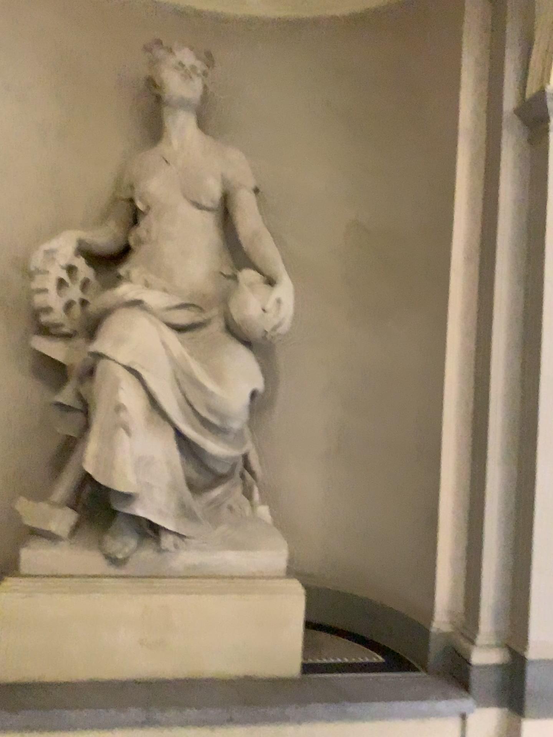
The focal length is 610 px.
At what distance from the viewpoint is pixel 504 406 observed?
3381 millimetres

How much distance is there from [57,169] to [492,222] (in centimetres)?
278

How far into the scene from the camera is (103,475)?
2885 mm

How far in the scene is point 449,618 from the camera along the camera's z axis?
11.5 ft

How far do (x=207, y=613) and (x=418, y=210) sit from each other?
2723mm

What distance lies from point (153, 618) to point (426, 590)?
5.27 feet

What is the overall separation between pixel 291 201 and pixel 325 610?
9.30 ft

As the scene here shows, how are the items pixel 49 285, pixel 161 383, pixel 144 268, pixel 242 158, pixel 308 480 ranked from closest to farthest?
pixel 161 383 < pixel 49 285 < pixel 144 268 < pixel 242 158 < pixel 308 480

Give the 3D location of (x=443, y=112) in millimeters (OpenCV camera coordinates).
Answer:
(1047, -1605, 3869)

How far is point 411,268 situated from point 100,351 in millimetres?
2046

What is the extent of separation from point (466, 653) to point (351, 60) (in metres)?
3.89

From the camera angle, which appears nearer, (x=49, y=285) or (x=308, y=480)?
(x=49, y=285)

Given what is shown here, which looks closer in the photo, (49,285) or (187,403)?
(187,403)

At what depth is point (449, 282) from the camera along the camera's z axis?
356 cm

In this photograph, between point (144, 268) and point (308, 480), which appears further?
point (308, 480)

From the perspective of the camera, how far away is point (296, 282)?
4359mm

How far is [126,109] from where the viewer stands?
4285mm

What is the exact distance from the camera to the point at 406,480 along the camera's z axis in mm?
3838

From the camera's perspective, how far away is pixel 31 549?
10.3ft

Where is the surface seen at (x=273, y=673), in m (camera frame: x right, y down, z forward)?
(-0.02, 1.63, 3.25)

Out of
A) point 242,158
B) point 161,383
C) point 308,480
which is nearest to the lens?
point 161,383

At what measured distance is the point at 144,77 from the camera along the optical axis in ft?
14.2

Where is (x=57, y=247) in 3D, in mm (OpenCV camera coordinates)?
(-1263, -682, 3518)
